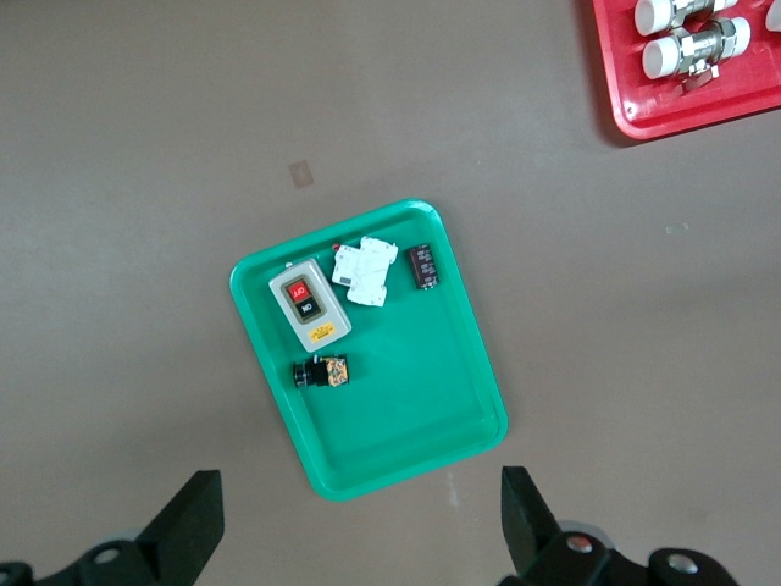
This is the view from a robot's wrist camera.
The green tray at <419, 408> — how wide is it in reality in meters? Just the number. 0.262
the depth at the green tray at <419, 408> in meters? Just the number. 0.617
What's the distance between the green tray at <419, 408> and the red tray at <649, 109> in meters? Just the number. 0.469
